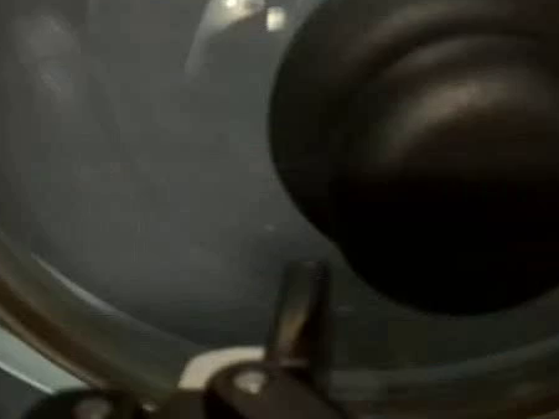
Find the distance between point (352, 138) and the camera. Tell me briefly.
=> Somewhere near 13.0 cm.
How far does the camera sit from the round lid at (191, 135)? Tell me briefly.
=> Close to 15.9 cm.
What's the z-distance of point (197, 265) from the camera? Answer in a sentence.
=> I'd estimate 16.8 cm.
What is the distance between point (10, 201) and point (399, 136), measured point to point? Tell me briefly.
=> ~7.1 cm
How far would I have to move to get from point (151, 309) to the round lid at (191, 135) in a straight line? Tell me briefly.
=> Somewhere around 3.4 cm.
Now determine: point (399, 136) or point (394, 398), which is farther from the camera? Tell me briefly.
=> Point (394, 398).
